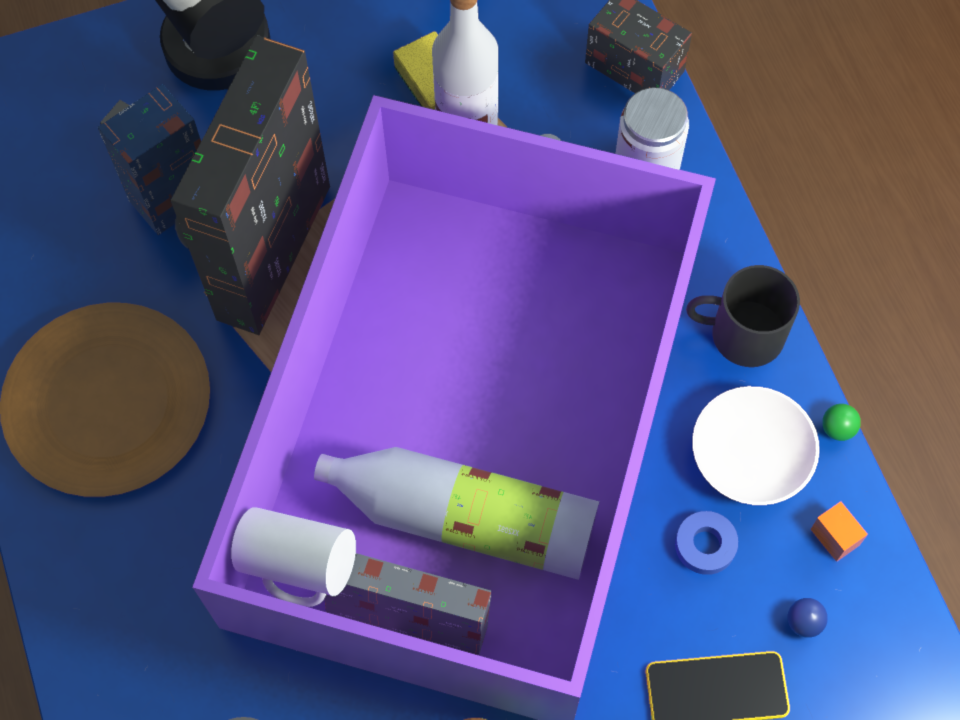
The jar at (654,128) and the box at (152,153) are 2 feet apart.
Relative to the camera, the phone at (718,688) sits at a depth of 6 feet.
From the viewpoint of this photo, the jar at (654,128) is 6 feet away.
The depth at the box at (152,153) is 6 feet.
Of point (550,75) and point (957,131), the more remote from the camera is point (957,131).
Point (557,196) is at a depth of 6 feet.
